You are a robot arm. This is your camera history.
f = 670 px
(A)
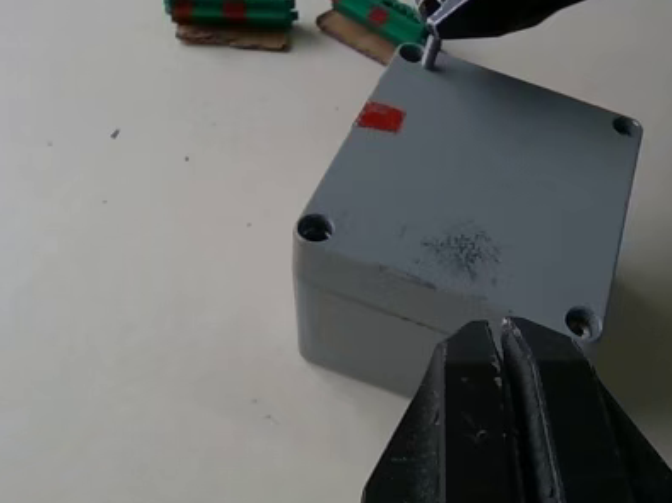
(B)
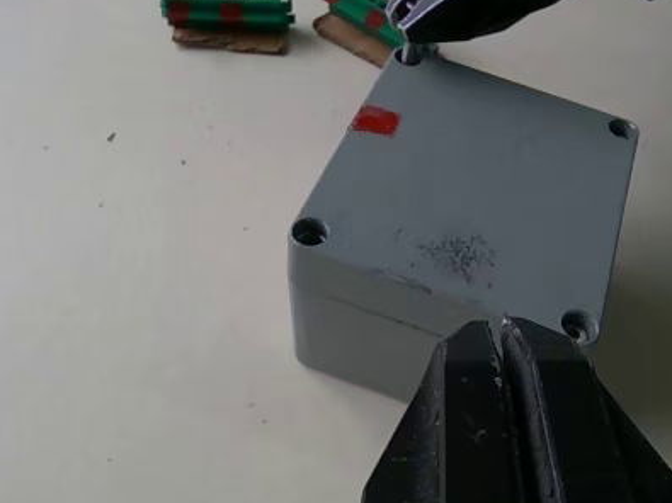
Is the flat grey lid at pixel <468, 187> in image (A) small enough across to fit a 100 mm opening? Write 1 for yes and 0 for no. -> 1
